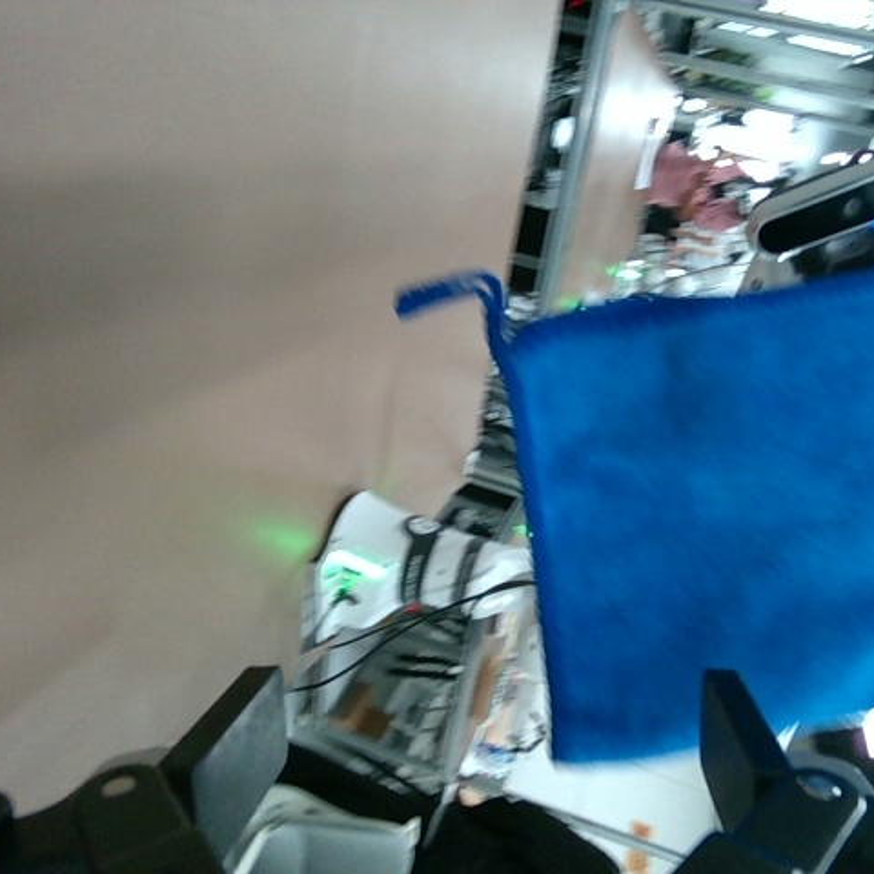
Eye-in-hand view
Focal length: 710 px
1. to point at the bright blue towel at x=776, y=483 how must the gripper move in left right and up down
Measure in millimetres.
right 91 mm, then up 42 mm
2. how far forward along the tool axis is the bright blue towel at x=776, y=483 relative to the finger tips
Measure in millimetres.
79 mm
